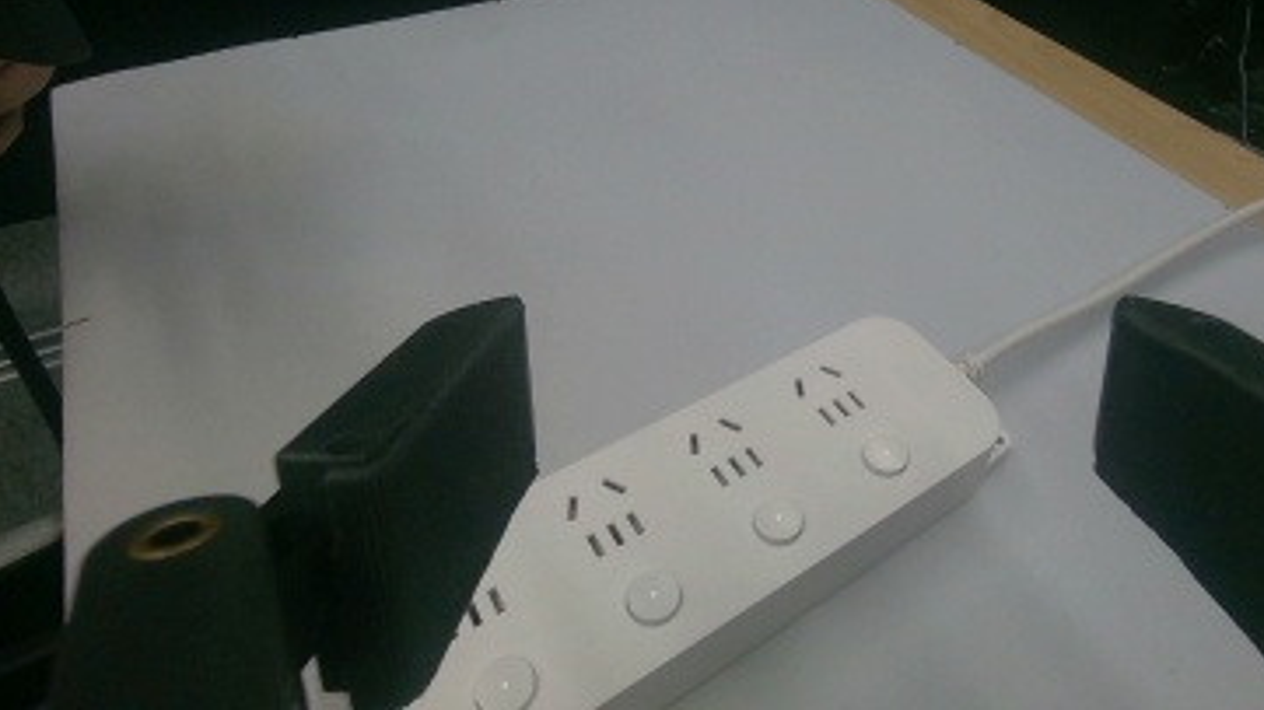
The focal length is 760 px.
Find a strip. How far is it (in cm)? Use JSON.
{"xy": [726, 501], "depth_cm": 22.9}
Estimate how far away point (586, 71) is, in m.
0.47
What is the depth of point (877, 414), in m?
0.26
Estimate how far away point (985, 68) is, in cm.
49.0
